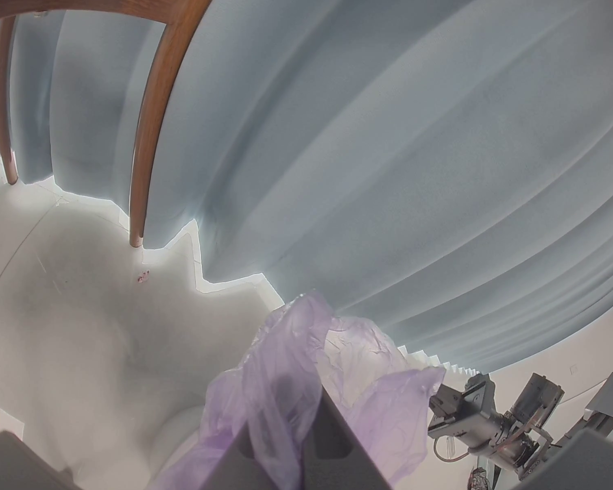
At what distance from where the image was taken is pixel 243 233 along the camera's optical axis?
287mm

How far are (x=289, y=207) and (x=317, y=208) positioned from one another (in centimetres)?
5.8

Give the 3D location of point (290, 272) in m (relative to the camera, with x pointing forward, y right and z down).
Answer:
(0.438, -0.034, 0.057)

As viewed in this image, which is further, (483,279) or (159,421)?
(483,279)

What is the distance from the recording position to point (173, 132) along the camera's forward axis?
0.596 ft

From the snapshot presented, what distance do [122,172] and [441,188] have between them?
1.646 ft

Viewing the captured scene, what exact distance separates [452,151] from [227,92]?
0.906ft

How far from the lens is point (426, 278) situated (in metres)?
0.393

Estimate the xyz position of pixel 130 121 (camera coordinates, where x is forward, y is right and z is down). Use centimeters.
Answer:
(21.5, -23.9, -18.0)

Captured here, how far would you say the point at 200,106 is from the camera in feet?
0.576

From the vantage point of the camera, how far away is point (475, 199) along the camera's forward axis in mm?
234

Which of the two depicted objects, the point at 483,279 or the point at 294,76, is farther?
the point at 483,279

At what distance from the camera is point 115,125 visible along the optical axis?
0.717 ft

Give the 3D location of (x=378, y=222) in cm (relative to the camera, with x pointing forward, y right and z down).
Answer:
(31.8, 11.0, -3.5)

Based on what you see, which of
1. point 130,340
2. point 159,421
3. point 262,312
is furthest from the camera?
point 262,312

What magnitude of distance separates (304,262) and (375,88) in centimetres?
31.3

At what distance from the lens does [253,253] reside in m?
0.357

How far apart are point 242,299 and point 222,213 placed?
0.647 ft

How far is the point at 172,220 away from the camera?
12.67 inches

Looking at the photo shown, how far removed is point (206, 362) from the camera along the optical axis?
12.29 inches

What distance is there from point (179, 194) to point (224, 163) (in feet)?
0.286

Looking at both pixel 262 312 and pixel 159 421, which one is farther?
pixel 262 312

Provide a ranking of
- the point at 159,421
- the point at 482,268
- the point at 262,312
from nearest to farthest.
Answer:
the point at 159,421, the point at 482,268, the point at 262,312
